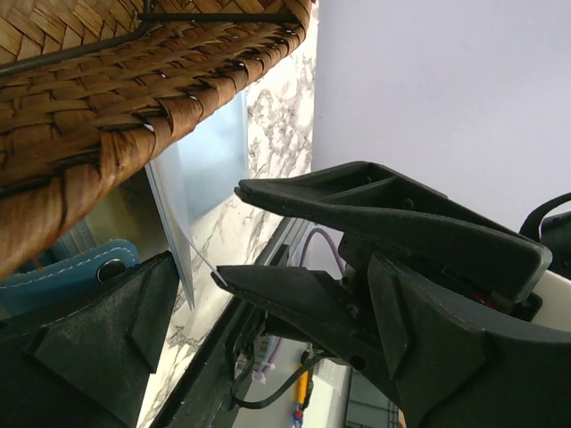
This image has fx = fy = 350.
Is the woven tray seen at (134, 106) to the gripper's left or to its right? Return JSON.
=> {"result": "left"}
